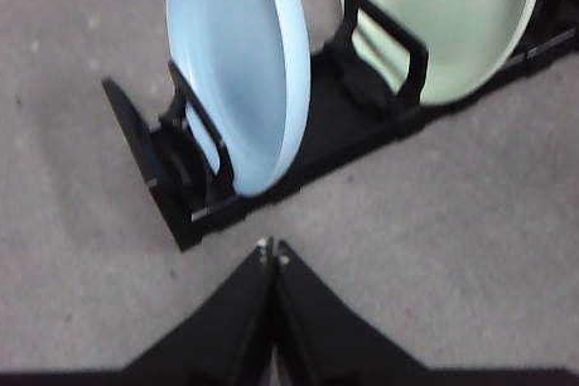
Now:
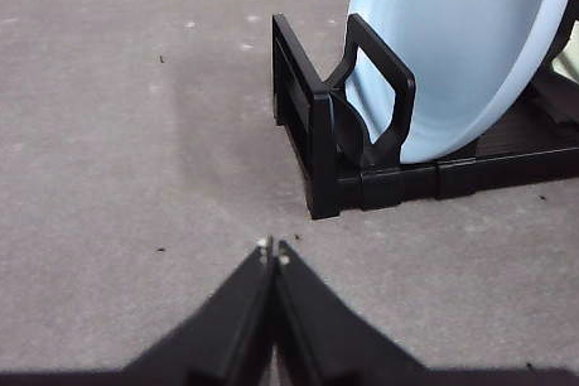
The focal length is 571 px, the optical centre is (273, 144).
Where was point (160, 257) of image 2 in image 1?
[71, 325]
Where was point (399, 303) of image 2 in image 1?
hidden
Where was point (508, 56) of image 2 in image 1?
[287, 112]
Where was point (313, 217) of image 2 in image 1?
[181, 251]
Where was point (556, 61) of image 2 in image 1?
[355, 32]
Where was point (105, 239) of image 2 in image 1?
[22, 320]
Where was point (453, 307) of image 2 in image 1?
hidden
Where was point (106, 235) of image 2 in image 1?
[22, 316]
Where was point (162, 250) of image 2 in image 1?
[70, 317]
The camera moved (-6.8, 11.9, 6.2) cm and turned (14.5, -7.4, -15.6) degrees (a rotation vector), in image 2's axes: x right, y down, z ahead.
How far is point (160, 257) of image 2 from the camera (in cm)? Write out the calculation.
Match in image 1: (71, 325)
Lens distortion: small
With the camera's turn undone = (71, 325) rotated by (-14.5, 7.4, 15.6) degrees = (70, 429)
Disparity in y = 429 - 257 = 172 px
Pixels from centre = 429 - 144 = 285 px
Depth = (focal length * move down - pixels from centre * move ahead) / disparity = (571 * 11.9 - 285 * 6.2) / 172 = (6794.9 - 1767) / 172 = 5027.9 / 172 = 29.2 cm
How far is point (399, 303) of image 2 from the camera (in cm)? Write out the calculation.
Match in image 1: hidden, so can't triangulate
Estimated depth ≈ 26.8 cm
